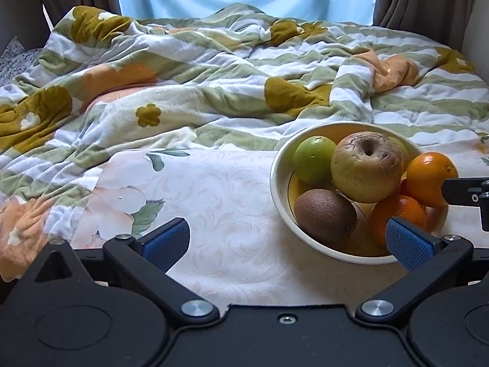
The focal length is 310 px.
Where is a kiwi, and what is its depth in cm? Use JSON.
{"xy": [324, 214], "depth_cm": 27.1}
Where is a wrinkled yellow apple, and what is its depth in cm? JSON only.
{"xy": [365, 165], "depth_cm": 26.3}
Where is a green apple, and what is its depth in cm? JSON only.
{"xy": [313, 159], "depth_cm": 31.7}
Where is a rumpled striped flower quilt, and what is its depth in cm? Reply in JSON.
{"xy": [205, 77], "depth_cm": 82.1}
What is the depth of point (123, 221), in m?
0.299
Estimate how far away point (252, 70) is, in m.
0.781
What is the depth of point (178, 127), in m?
0.690
